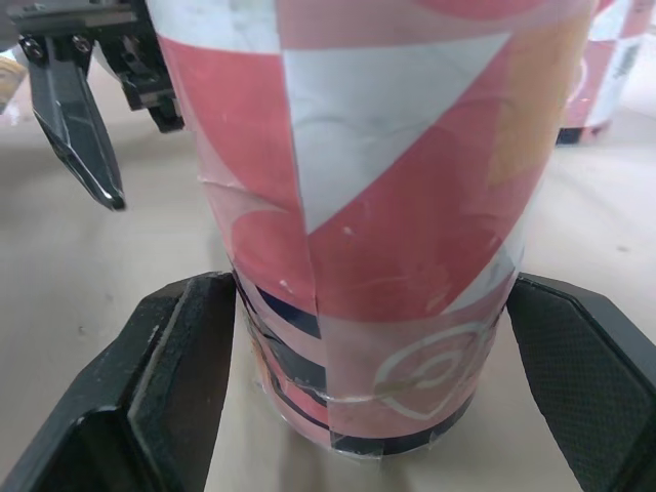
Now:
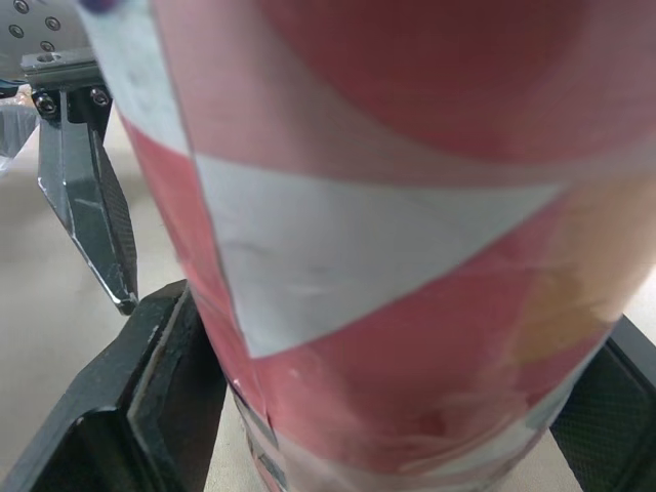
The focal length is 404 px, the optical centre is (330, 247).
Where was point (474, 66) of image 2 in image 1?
out of view
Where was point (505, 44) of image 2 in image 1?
out of view
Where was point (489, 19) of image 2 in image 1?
out of view
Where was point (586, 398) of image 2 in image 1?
on the gripper
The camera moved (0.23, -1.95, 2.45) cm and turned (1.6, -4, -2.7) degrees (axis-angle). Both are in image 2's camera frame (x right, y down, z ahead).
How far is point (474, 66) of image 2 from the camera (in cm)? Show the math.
Same point in image 1: out of view, so can't triangulate
Estimated depth ≈ 3.4 cm
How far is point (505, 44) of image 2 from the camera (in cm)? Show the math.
Same point in image 1: out of view, so can't triangulate
Estimated depth ≈ 3.3 cm
